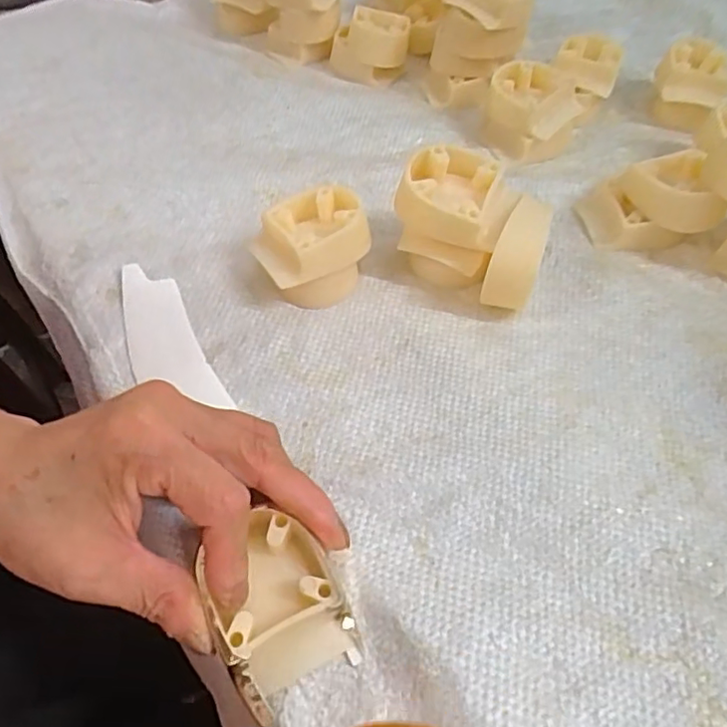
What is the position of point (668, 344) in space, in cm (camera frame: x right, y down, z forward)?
(16.3, -1.0, 31.2)

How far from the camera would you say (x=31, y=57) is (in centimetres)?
45.8

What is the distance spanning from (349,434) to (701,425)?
0.17 meters

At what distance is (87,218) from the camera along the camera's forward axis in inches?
13.86

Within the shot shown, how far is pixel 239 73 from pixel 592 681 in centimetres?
44.8

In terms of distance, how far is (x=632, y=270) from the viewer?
13.71 inches

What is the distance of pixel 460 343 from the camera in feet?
1.01

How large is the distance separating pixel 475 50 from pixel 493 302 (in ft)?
0.76

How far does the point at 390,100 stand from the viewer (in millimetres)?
451

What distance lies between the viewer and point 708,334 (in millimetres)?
316

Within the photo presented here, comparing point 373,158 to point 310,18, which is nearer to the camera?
point 373,158

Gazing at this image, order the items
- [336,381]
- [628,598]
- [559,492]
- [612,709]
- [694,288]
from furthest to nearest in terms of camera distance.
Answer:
[694,288] → [336,381] → [559,492] → [628,598] → [612,709]

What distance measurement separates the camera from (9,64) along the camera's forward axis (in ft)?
1.48

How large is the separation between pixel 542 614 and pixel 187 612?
13.1 centimetres

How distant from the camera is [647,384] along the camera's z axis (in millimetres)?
295

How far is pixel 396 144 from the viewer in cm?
41.2

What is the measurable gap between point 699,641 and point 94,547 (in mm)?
222

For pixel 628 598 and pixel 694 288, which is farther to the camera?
pixel 694 288

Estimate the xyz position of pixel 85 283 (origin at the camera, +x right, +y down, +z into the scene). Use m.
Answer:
(-0.154, -0.044, 0.322)

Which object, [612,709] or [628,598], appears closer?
[612,709]

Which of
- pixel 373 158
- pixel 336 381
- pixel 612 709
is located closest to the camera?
pixel 612 709

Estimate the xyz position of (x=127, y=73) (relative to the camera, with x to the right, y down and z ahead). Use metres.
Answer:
(-0.181, -0.223, 0.446)

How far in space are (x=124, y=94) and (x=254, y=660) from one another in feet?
1.33
